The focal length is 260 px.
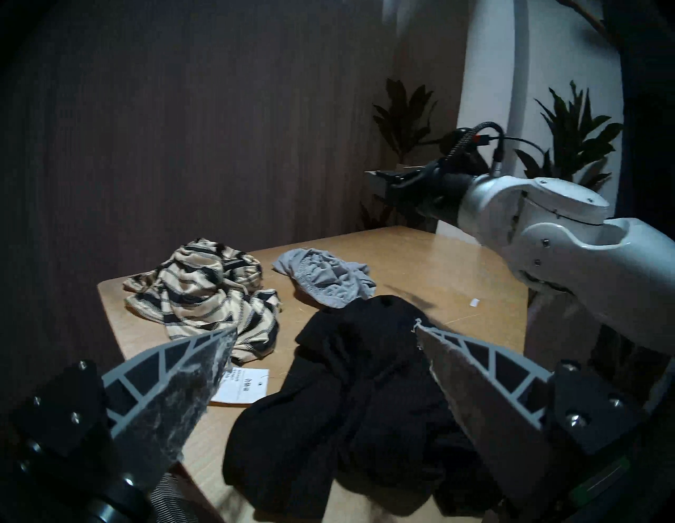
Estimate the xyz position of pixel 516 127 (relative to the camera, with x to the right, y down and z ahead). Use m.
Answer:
(1.081, -0.782, 1.330)

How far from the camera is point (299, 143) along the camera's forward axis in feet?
4.140

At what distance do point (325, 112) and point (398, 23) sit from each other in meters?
1.083

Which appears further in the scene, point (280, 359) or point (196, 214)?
point (196, 214)

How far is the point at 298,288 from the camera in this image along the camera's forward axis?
481mm

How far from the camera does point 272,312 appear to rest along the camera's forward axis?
1.176ft

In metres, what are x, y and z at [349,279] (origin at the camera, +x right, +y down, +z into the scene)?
(0.028, 0.032, 0.433)

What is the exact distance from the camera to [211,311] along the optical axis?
0.313 metres

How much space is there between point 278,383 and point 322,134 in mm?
1363

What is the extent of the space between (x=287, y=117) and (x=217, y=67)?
378mm

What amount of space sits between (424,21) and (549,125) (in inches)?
45.96

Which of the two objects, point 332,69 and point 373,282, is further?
point 332,69

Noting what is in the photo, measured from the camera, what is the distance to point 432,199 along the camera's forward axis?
1.022ft

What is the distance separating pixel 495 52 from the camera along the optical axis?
0.863 meters

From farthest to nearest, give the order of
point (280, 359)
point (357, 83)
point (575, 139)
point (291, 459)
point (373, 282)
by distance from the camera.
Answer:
point (357, 83), point (575, 139), point (373, 282), point (280, 359), point (291, 459)

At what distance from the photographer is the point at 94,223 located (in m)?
0.729

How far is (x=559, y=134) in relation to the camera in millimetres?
1047

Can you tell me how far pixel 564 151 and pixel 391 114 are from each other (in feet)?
3.307

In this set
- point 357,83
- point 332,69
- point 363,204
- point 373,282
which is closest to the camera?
point 373,282

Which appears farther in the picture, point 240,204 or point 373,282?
point 240,204

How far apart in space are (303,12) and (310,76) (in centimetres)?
31.6

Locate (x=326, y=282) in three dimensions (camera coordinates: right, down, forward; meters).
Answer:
(-0.011, 0.038, 0.429)

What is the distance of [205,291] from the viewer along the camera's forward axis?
1.043 feet
